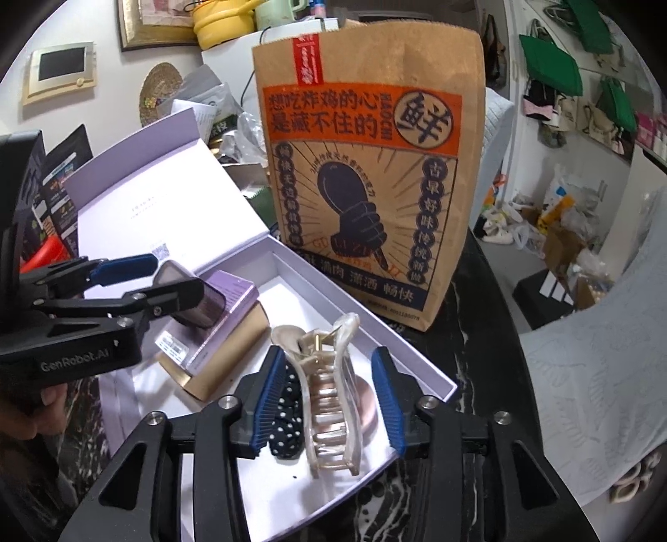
The 3D distance between the surface at x=501, y=199 and the surface at x=404, y=299 comes to 1854 millimeters.
From where the picture was taken, the surface at x=265, y=184 is about 323 millimeters away.
The photo places the surface at x=113, y=254 at a depth of 213 millimeters.
